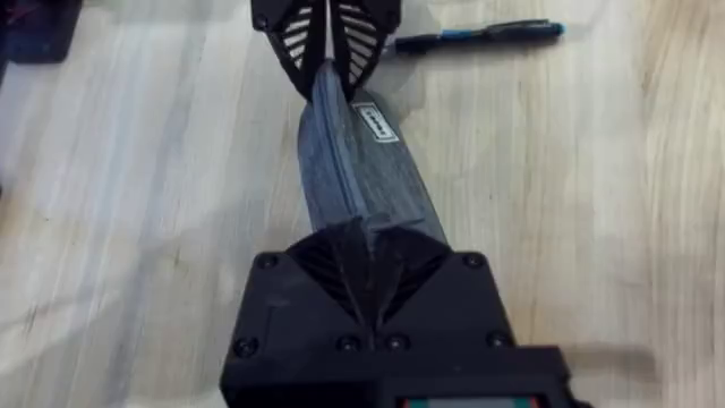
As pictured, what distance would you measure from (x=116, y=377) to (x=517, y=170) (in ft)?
1.14

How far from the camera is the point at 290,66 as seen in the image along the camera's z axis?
25.8 centimetres

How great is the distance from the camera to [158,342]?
325 millimetres

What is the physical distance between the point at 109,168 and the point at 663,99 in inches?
17.83

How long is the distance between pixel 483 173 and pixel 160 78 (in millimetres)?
303

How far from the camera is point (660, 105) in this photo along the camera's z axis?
0.30m

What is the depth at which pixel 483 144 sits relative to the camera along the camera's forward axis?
313mm

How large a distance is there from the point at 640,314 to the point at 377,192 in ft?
0.63

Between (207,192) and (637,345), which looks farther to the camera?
(207,192)

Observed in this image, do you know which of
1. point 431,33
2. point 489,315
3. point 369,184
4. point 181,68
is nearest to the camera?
point 489,315

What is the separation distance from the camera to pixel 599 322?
0.890 ft

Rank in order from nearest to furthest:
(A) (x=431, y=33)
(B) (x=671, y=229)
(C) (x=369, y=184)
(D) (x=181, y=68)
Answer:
(C) (x=369, y=184), (B) (x=671, y=229), (A) (x=431, y=33), (D) (x=181, y=68)

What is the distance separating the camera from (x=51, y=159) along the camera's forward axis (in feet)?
1.27

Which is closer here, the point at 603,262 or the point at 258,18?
the point at 258,18

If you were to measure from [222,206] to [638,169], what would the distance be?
1.031 ft

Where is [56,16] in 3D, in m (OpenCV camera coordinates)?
(-0.315, -0.184, 0.418)

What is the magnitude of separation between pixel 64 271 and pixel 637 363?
445 millimetres

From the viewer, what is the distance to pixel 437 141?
1.052ft

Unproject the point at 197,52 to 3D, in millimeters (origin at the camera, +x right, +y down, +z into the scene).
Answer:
(-157, -135, 383)

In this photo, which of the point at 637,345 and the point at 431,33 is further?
the point at 431,33

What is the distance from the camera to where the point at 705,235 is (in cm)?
27.2

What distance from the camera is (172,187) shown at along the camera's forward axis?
0.35 metres

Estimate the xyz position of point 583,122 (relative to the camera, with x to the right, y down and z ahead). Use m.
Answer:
(0.158, -0.055, 0.303)
